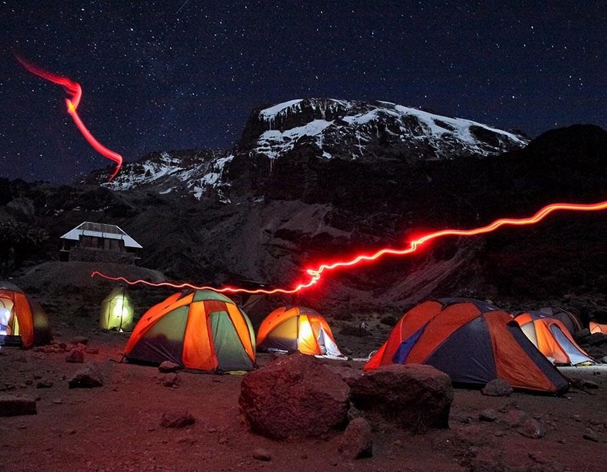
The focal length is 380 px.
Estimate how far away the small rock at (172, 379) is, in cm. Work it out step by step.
Endpoints: (162, 380), (180, 380)
Real size: about 36.6 cm
Size in pixels = 180 - 162 = 18 px
Distance = focal length * real size / size in pixels = 380 * 36.6 / 18 = 772.7 cm
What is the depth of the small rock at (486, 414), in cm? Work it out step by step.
Endpoints: (478, 415), (497, 415)
Real size: about 28.9 cm
Size in pixels = 497 - 478 = 19 px
Distance = focal length * real size / size in pixels = 380 * 28.9 / 19 = 578.0 cm
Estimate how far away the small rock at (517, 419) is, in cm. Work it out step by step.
Endpoints: (502, 417), (529, 417)
Real size: about 39.4 cm
Size in pixels = 529 - 502 = 27 px
Distance = focal length * real size / size in pixels = 380 * 39.4 / 27 = 554.5 cm
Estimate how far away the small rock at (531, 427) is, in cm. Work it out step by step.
Endpoints: (519, 429), (544, 429)
Real size: about 34.5 cm
Size in pixels = 544 - 519 = 25 px
Distance = focal length * real size / size in pixels = 380 * 34.5 / 25 = 524.4 cm
